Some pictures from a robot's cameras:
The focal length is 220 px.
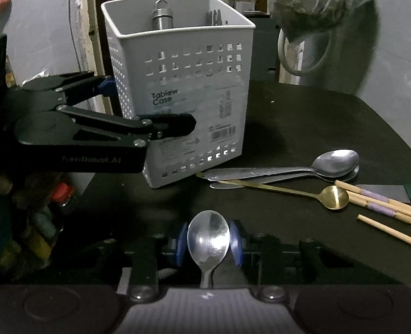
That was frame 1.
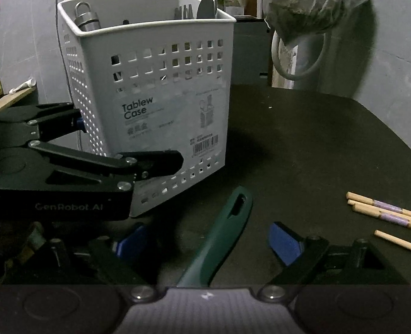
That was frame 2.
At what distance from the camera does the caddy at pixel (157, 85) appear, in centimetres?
approximately 12.9 centimeters
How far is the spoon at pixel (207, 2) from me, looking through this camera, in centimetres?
approximately 14.6 centimeters
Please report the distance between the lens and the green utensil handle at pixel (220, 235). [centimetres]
approximately 15.7 centimeters
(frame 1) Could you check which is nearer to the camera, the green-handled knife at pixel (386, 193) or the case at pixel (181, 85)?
the case
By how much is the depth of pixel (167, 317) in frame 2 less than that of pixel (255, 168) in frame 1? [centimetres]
18.1 centimeters
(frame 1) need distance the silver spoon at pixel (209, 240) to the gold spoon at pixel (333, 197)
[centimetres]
approximately 12.8 centimeters
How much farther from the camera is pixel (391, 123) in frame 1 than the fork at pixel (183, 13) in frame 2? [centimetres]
15.4 centimeters
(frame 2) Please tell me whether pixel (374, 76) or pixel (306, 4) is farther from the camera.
pixel (374, 76)
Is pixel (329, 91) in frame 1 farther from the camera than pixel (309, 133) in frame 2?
yes
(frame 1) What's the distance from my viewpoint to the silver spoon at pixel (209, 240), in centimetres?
approximately 12.8 centimeters
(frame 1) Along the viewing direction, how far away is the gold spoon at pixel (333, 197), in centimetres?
approximately 18.1 centimeters
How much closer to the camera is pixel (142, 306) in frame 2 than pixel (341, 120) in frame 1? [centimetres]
28.2 centimeters
